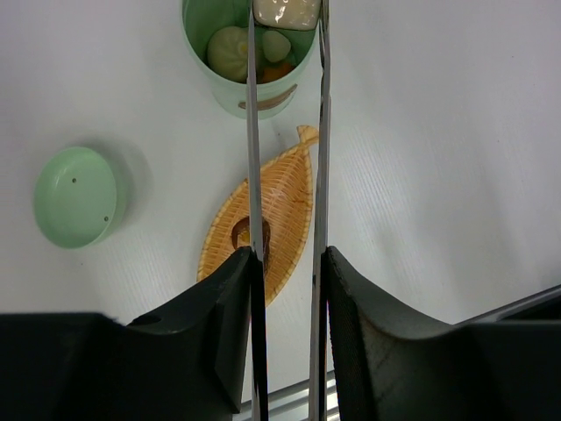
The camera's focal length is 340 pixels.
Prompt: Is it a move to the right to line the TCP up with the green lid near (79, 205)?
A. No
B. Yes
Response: A. No

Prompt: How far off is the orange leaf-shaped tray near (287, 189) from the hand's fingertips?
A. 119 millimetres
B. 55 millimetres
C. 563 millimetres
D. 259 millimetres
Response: D. 259 millimetres

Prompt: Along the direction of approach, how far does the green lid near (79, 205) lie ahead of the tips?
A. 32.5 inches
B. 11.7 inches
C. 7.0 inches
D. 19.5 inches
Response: C. 7.0 inches

